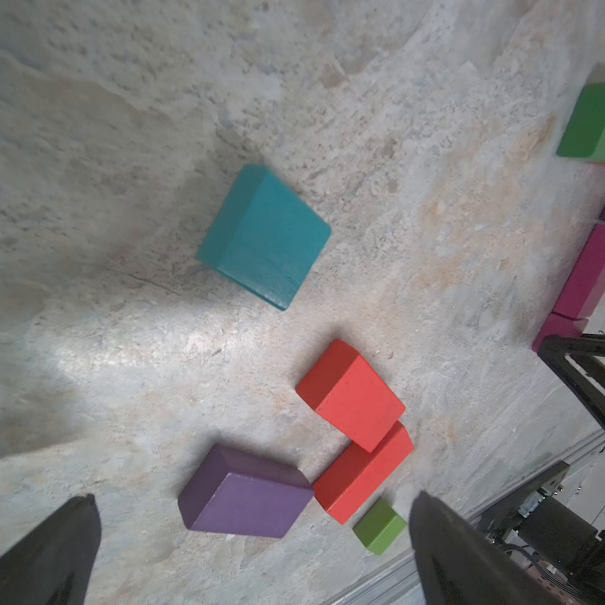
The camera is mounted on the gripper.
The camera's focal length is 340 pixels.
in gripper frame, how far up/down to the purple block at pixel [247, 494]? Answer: Down: 3.4 cm.
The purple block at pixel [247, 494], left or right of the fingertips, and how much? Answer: Left: 0.4 cm.
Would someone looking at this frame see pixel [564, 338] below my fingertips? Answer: Nope.
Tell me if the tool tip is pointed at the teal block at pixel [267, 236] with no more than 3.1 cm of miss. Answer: Nope.
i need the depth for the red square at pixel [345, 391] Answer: Approximately 14.2 cm.
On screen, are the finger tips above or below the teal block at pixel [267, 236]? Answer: Below.
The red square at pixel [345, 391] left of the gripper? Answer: Nope.
